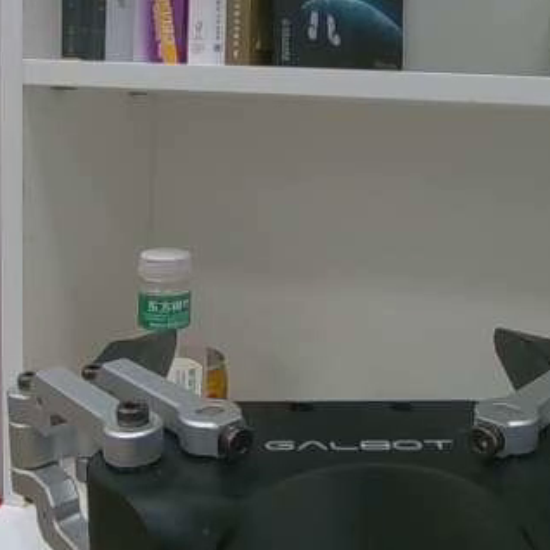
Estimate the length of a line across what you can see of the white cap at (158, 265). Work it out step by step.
True span ~ 3.9 cm
Edges: (139, 265), (191, 265)
Apparent span = 191 - 139 = 52 px
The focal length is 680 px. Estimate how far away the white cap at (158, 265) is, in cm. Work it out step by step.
Distance from the camera = focal length * true span / apparent span = 680 * 3.9 / 52 = 51.0 cm
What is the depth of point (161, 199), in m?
0.729
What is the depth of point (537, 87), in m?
0.417
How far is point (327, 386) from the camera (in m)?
0.715
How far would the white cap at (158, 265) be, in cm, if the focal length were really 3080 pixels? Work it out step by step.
Distance from the camera = focal length * true span / apparent span = 3080 * 3.9 / 52 = 231.0 cm
